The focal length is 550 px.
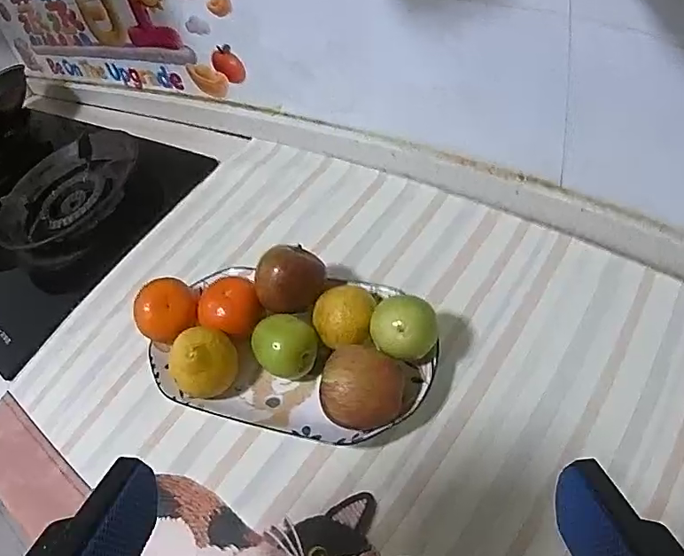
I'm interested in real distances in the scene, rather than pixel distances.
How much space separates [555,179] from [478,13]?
184mm

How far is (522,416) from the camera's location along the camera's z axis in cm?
42.6

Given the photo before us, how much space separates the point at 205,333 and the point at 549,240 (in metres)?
0.351

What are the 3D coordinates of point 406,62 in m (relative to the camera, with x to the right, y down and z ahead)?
(0.063, -0.217, 0.520)

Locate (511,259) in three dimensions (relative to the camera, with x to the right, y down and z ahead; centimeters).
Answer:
(16.9, -2.0, 53.2)

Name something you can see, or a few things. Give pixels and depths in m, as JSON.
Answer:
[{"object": "oval patterned plate", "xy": [418, 400], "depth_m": 0.426}]

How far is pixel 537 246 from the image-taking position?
1.756ft

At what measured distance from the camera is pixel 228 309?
0.495 metres

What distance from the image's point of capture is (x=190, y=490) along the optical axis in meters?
0.442

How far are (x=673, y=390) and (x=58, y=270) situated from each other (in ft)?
2.399

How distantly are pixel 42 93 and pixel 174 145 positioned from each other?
620 mm

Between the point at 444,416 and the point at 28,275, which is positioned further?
the point at 28,275

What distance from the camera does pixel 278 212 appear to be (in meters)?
0.647

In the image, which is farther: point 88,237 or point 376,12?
point 88,237

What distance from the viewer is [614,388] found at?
0.421 metres

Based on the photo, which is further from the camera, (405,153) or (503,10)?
(405,153)

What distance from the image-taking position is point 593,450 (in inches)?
15.45

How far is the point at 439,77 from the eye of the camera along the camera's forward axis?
1.679 feet
